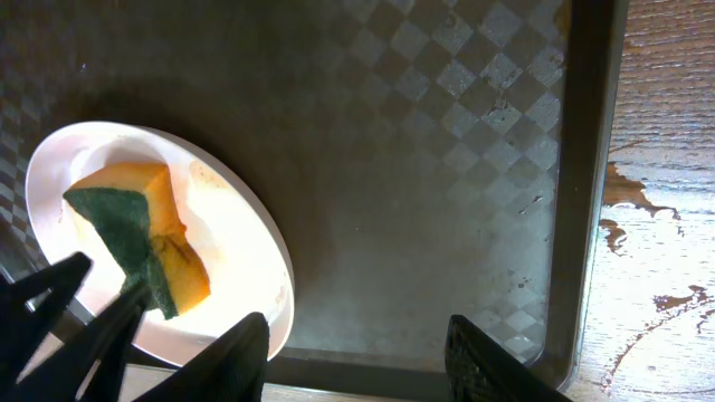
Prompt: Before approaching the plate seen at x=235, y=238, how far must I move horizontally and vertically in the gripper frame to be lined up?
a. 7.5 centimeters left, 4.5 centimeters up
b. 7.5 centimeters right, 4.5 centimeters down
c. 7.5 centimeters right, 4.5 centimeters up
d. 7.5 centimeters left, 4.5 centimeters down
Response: d.

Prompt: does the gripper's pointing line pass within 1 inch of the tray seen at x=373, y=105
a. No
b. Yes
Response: a.

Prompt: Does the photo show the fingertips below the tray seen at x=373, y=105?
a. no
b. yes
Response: b.

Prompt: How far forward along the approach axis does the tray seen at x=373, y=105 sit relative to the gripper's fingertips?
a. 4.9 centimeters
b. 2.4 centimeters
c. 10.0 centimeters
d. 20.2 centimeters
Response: c.

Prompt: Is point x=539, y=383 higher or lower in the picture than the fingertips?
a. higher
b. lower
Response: b.

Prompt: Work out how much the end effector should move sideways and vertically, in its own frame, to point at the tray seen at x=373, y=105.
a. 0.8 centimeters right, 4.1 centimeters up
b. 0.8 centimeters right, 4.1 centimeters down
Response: a.

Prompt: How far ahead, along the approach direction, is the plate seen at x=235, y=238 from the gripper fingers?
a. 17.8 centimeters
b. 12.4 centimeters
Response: b.

